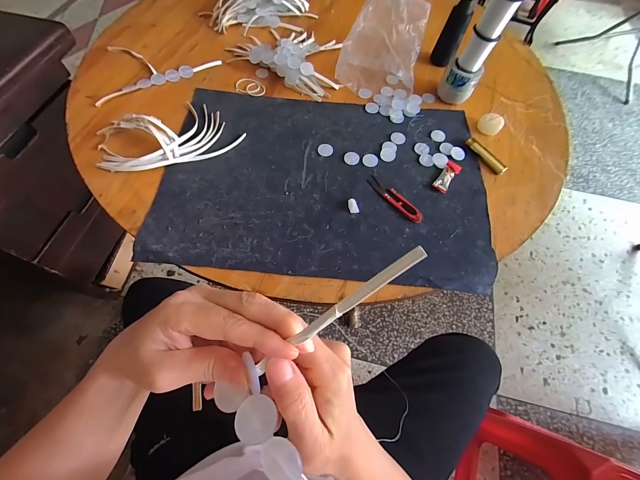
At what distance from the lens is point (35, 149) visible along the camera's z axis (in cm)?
57.6

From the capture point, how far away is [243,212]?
1.383 ft

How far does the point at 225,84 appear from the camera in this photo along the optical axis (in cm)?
53.7

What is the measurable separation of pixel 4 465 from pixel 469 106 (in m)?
0.767

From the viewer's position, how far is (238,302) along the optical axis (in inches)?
6.74

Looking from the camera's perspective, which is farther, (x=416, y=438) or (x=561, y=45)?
(x=561, y=45)

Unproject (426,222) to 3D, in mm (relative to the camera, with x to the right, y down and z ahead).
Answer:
(159, -27, 429)

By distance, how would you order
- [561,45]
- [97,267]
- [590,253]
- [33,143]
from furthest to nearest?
[561,45]
[590,253]
[97,267]
[33,143]

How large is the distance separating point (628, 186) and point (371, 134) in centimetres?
147.0

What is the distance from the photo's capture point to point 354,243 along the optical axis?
40.6cm

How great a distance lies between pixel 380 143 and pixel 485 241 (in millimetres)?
229

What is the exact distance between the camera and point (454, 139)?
1.642 ft

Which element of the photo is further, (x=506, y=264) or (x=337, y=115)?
(x=506, y=264)

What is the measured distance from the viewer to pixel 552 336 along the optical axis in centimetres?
104.7

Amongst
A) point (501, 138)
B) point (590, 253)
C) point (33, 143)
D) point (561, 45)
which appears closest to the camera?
point (501, 138)

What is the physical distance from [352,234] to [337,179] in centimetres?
10.0

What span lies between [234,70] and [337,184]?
32.9 centimetres

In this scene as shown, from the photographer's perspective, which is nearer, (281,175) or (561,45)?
(281,175)

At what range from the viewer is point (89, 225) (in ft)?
2.359

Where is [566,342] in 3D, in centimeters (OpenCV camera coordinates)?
(89.3, 37.2, 103.8)

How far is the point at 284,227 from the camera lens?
0.414m

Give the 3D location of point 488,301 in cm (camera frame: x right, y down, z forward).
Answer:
(64.4, 23.4, 109.4)

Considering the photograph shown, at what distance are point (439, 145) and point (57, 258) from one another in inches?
34.12
